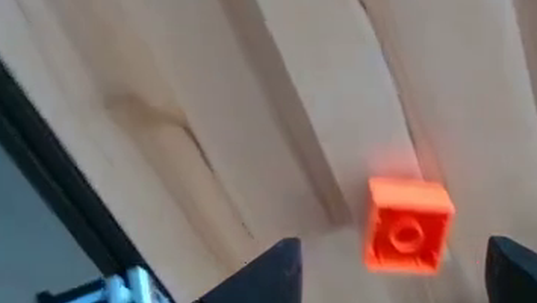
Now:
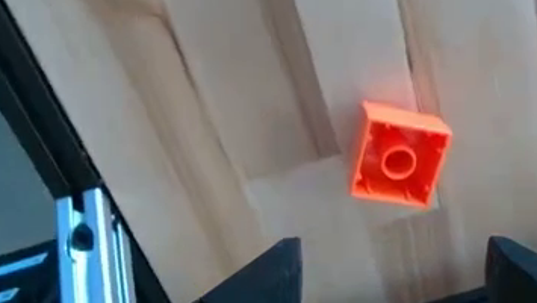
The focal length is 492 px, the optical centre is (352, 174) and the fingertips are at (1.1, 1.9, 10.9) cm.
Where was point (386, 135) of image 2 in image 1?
[393, 217]
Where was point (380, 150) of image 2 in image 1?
[389, 229]
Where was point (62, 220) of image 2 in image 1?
[113, 295]
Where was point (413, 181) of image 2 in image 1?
[423, 251]
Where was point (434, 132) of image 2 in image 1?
[437, 212]
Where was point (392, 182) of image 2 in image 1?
[403, 254]
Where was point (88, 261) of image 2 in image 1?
out of view
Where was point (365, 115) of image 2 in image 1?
[372, 198]
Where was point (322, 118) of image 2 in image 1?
[335, 195]
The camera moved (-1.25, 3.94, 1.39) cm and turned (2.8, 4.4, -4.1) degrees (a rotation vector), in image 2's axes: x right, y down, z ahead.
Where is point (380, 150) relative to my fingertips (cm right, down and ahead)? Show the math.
Same point in image 1: (389, 229)
Lens distortion: small
With the camera's turn undone = (389, 229) rotated by (-2.8, -4.4, 4.1) degrees = (346, 254)
Disparity in y = 254 - 150 = 104 px
Pixels from centre = 254 - 174 = 80 px
Depth = (focal length * move down - pixels from centre * move ahead) / disparity = (492 * 3.94 - 80 * 1.39) / 104 = (1938.48 - 111.2) / 104 = 1827.28 / 104 = 17.6 cm
Right of the camera = (x - centre x) * depth / focal length = (380 - 352) * 17.6 / 492 = 1.0 cm
Down from the camera = (y - centre y) * depth / focal length = (150 - 174) * 17.6 / 492 = -0.9 cm
Offset = (right, down, depth) - fingertips = (1.0, -0.9, 17.6) - (1.1, 1.9, 10.9) = (-0.1, -2.8, 6.7) cm
Between the fingers? no
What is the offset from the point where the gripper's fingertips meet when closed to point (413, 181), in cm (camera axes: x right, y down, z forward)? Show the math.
Same point in image 1: (423, 251)
Lens distortion: small
With the camera's turn undone = (423, 251) rotated by (-2.8, -4.4, 4.1) degrees = (379, 279)
Disparity in y = 279 - 181 = 98 px
Pixels from centre = 279 - 174 = 105 px
Depth = (focal length * move down - pixels from centre * move ahead) / disparity = (492 * 3.94 - 105 * 1.39) / 98 = (1938.48 - 145.95) / 98 = 1792.53 / 98 = 18.3 cm
Right of the camera = (x - centre x) * depth / focal length = (413 - 352) * 18.3 / 492 = 2.3 cm
Down from the camera = (y - centre y) * depth / focal length = (181 - 174) * 18.3 / 492 = 0.3 cm
Offset = (right, down, depth) - fingertips = (2.3, 0.3, 18.3) - (1.1, 1.9, 10.9) = (1.2, -1.6, 7.4) cm
Between the fingers? no
